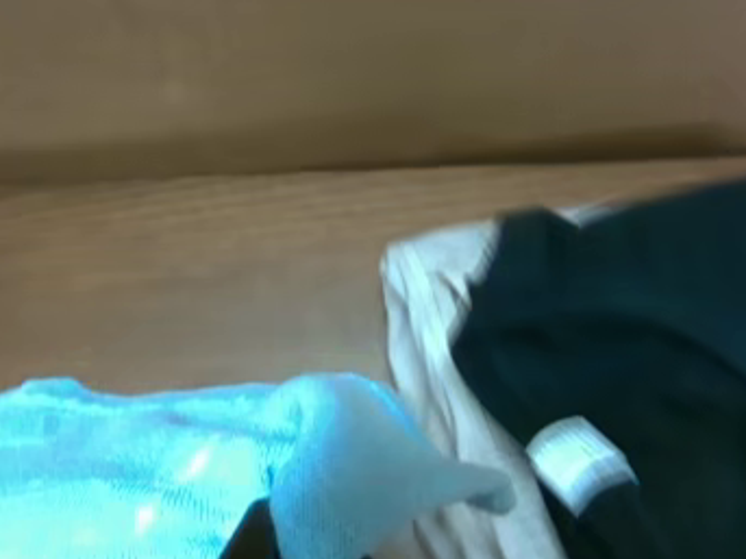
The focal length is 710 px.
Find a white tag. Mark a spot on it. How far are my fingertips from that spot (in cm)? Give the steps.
Where the fingertips would meet: at (292, 541), depth ≈ 9.5 cm
White tag: at (577, 460), depth ≈ 28.3 cm
Forward = object depth - fingertip depth = 28.3 - 9.5 = 18.8 cm
Right of the fingertips ≈ 11.4 cm
Down from the fingertips ≈ 3.7 cm
Total distance = √(forward² + right² + down²) = √(18.8² + 11.4² + 3.7²) = 22.3 cm
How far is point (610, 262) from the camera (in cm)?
28.4
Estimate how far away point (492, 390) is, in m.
0.304
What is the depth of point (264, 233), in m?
0.465
